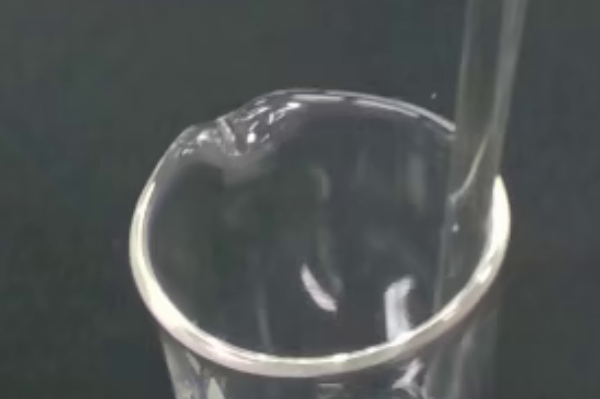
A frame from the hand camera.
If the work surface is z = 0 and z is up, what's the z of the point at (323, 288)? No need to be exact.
5 cm

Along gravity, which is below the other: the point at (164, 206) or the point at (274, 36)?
the point at (274, 36)

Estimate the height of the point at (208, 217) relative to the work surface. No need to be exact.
8 cm

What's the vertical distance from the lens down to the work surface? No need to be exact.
27 cm

